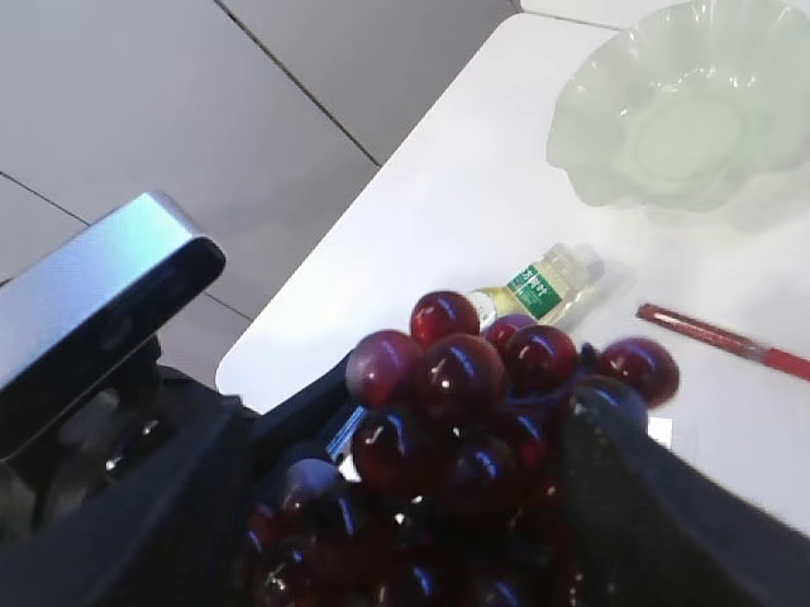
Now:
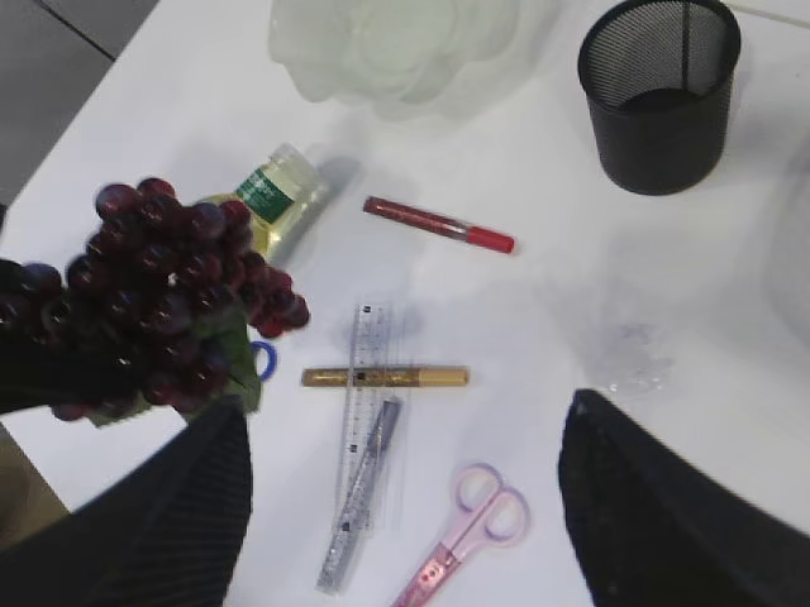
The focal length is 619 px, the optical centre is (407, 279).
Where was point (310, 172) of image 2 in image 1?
[580, 274]
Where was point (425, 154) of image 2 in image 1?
[710, 265]
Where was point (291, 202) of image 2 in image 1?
[559, 301]
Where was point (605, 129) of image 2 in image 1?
out of view
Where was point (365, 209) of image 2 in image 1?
[638, 315]
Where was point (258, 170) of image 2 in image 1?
[532, 266]
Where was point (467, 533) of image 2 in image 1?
out of view
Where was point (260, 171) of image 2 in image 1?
[533, 267]
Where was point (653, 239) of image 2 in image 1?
out of view
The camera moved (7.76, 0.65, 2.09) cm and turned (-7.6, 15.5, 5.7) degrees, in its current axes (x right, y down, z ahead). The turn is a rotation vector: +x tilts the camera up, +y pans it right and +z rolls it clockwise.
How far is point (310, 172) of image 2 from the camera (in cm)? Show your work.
Match in image 1: (580, 274)
Lens distortion: small
Corrected for the turn = (580, 274) rotated by (7.6, -15.5, -5.7) degrees = (404, 184)
Shift in x = 404 - 310 = 94 px
Pixels from centre = 404 - 407 = -3 px
Depth = (focal length × move right - pixels from centre × move ahead) / shift = (619 × 7.76 - (-3) × 2.09) / 94 = (4803.44 - (-6.27)) / 94 = 4809.71 / 94 = 51.2 cm
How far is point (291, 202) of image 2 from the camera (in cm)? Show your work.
Match in image 1: (559, 301)
Lens distortion: small
Corrected for the turn = (559, 301) rotated by (7.6, -15.5, -5.7) degrees = (386, 212)
Shift in x = 386 - 291 = 95 px
Pixels from centre = 386 - 407 = -21 px
Depth = (focal length × move right - pixels from centre × move ahead) / shift = (619 × 7.76 - (-21) × 2.09) / 95 = (4803.44 - (-43.89)) / 95 = 4847.33 / 95 = 51.0 cm
